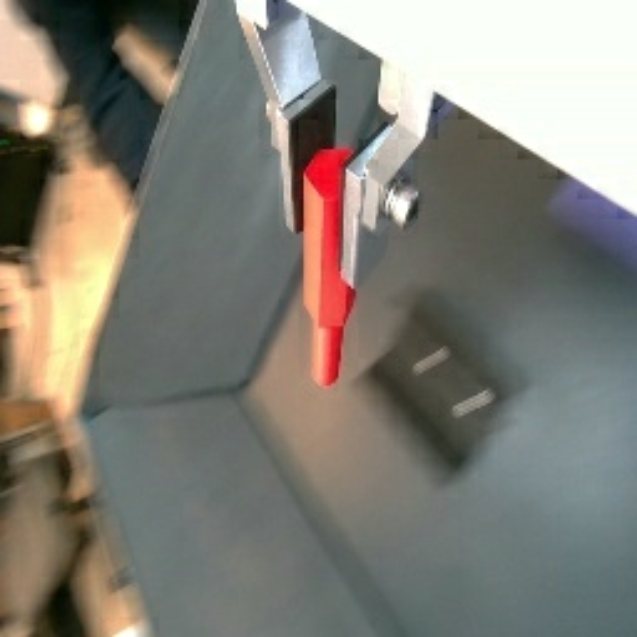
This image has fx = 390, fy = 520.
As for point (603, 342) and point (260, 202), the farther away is point (260, 202).
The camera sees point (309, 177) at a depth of 13.6cm.
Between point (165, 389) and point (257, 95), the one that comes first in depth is point (257, 95).
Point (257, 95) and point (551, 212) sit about 32.0cm from each other.
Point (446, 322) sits 38.9cm from the camera.
